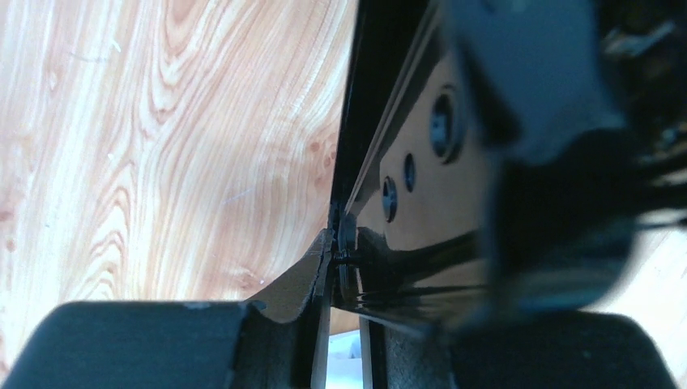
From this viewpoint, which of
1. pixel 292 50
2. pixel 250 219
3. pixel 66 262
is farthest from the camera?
pixel 66 262

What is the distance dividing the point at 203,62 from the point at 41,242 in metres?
0.166

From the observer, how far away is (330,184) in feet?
0.644

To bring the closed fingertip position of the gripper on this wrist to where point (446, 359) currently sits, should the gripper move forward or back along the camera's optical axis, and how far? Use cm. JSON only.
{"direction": "back", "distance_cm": 11.6}

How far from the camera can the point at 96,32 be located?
0.199 metres

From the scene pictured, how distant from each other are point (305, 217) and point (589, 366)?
0.177 metres

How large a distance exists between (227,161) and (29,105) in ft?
0.432

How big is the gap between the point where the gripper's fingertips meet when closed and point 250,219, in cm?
8.0

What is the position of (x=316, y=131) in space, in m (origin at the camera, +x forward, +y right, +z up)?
(0.192, -0.018, 0.036)

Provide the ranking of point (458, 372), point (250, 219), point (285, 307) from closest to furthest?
point (458, 372), point (285, 307), point (250, 219)

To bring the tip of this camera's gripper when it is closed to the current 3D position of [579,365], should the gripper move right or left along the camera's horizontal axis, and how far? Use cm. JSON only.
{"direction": "right", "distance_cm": 2.2}

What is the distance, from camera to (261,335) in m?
0.039

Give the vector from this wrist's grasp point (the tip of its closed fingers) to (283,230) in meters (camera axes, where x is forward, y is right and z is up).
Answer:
(0.055, -0.037, -0.002)

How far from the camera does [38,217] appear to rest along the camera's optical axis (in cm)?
22.6

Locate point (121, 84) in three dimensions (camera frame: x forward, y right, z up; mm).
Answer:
(202, -133, 66)

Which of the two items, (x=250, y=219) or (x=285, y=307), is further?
(x=250, y=219)

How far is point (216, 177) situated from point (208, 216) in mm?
25

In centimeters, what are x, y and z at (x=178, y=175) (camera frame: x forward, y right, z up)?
(20.7, -10.2, 1.3)

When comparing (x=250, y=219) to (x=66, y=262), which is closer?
(x=250, y=219)

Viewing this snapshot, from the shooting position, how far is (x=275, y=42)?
18.6 cm

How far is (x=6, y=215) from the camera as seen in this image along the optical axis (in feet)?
0.753

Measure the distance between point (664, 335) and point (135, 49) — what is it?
0.330m

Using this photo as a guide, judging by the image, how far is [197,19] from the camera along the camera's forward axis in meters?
0.189

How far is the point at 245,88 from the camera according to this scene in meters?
0.193

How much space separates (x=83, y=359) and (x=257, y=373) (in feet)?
0.054

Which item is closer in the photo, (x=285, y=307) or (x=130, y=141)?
(x=285, y=307)

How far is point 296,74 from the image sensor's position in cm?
18.7
